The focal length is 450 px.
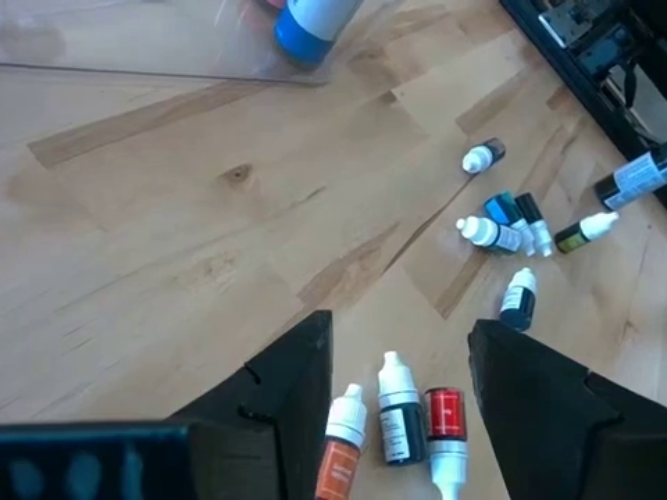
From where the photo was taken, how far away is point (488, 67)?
0.49 metres

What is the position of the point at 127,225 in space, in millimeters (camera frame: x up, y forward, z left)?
(10, 196, 86)

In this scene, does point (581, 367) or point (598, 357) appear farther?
point (598, 357)

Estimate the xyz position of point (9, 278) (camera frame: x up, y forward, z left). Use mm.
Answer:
(-10, 164, 113)

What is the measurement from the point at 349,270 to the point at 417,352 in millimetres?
60

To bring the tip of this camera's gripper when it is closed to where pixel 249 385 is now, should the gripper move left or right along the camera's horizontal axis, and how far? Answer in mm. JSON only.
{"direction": "left", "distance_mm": 30}

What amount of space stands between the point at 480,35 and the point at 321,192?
38.2cm

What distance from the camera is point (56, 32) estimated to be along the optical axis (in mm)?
221

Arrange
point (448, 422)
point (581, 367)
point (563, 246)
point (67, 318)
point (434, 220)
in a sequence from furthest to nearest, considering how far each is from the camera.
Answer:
point (563, 246) → point (434, 220) → point (448, 422) → point (67, 318) → point (581, 367)

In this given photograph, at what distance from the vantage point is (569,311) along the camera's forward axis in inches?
13.17

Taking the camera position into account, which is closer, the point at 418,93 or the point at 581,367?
the point at 581,367

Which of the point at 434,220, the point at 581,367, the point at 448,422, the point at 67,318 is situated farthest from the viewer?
the point at 434,220

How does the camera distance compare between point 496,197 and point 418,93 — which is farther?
point 418,93

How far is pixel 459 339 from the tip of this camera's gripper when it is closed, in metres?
0.18

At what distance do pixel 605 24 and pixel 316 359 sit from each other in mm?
563

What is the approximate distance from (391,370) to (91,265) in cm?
13.8

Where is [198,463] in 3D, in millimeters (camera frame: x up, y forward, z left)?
(-17, 36, 11)

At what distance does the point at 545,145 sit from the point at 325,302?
0.35m

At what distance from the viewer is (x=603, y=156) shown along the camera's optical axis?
496 mm

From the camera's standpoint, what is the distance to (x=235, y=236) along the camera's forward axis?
8.74 inches

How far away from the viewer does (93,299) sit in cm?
17.6

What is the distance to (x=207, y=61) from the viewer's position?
10.50 inches

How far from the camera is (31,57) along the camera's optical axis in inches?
8.20

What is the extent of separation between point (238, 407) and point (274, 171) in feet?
0.67

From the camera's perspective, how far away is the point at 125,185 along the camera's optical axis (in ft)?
0.67

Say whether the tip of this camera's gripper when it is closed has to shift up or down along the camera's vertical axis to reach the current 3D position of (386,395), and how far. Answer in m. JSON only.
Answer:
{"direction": "down", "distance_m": 0.047}

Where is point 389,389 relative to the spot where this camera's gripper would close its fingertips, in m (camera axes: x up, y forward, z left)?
(-0.045, 0.102, -0.009)
